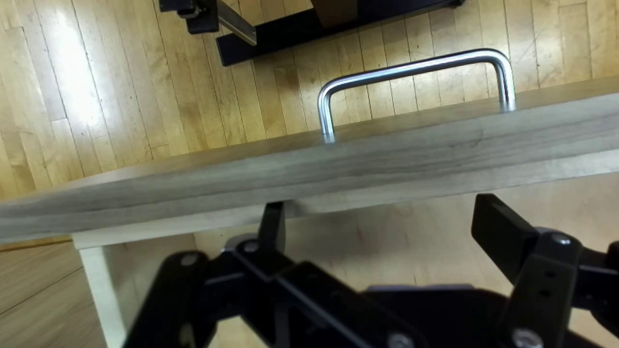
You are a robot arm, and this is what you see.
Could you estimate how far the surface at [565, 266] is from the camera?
3.8 in

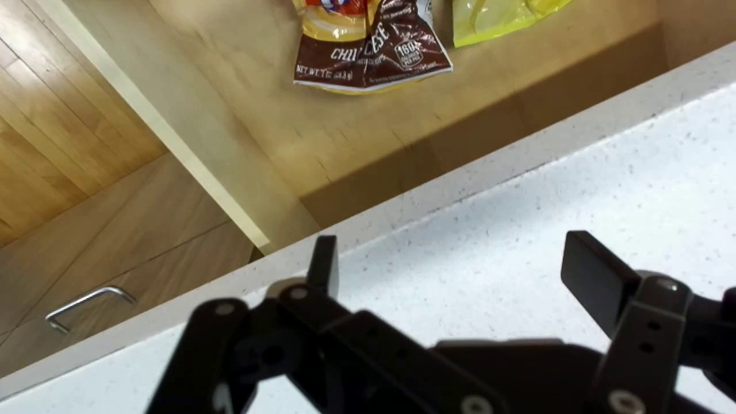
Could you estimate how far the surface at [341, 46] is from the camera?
12.3 in

